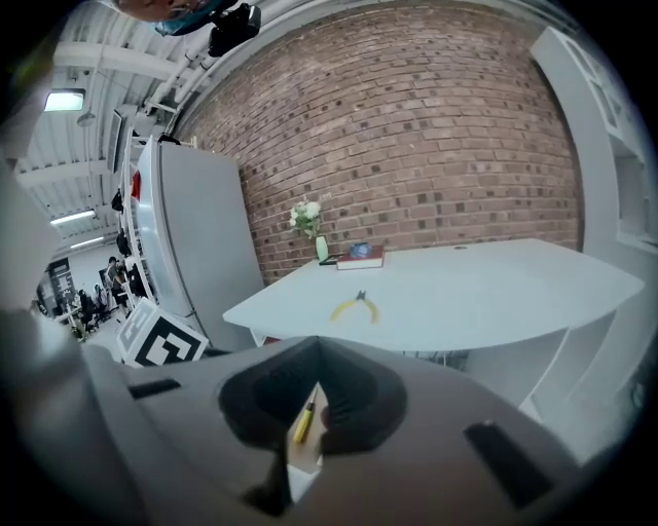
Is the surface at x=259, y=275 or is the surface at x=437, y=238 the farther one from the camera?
The surface at x=259, y=275 is farther.
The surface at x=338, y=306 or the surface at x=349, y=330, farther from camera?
The surface at x=338, y=306, I'd say.
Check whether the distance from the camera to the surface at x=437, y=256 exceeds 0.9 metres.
No
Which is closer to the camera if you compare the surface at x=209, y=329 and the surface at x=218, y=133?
The closer one is the surface at x=209, y=329.
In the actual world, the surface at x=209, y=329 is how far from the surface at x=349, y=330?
Roughly 0.708 metres in a straight line.
